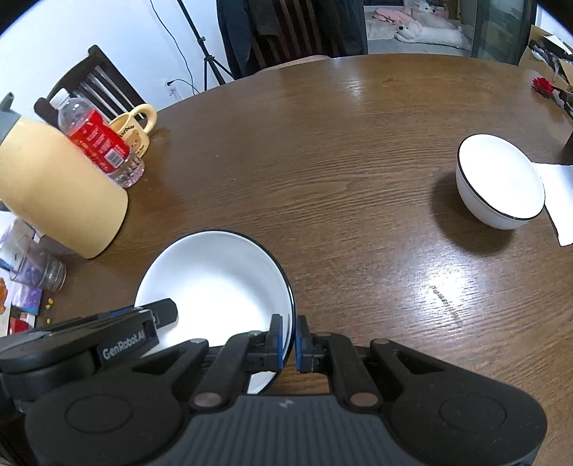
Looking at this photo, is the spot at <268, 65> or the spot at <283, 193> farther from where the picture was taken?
the spot at <268, 65>
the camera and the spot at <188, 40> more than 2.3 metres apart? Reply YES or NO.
NO
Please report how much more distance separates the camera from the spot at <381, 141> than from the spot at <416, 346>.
approx. 0.097 metres
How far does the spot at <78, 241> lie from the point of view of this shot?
approx. 0.313 metres
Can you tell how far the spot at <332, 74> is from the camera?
approx. 0.399 metres
